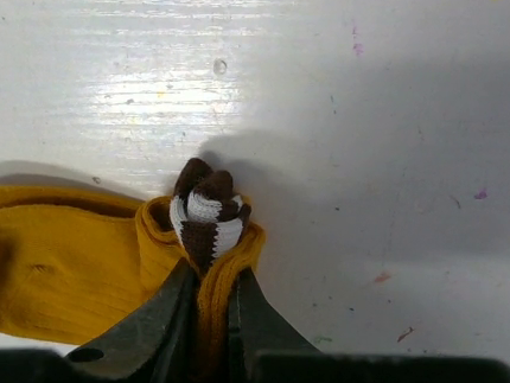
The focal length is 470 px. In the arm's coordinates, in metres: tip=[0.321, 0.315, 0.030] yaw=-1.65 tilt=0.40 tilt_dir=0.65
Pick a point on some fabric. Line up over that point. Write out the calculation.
Fabric: at (42, 262)
Spot straight below the gripper: (231, 238)
Gap right in the picture ≈ -0.074 m
Gap up in the picture ≈ -0.018 m
Picture right, in the arm's axes = (cos(yaw), sin(yaw)) = (cos(-1.65), sin(-1.65)) = (-0.079, -0.997)
Picture up, in the arm's axes = (-sin(yaw), cos(yaw)) = (0.997, -0.079)
Move = gap right × picture right + gap up × picture up = -0.074 × (-0.079, -0.997) + (-0.018) × (0.997, -0.079) = (-0.012, 0.075) m
Target = tip + move = (0.321, 0.315) + (-0.012, 0.075) = (0.309, 0.390) m
Length of the move = √((-0.012)² + 0.075²) = 0.076 m
Lined up before the move (within 0.02 m)? 0.076 ≥ 0.02, so no
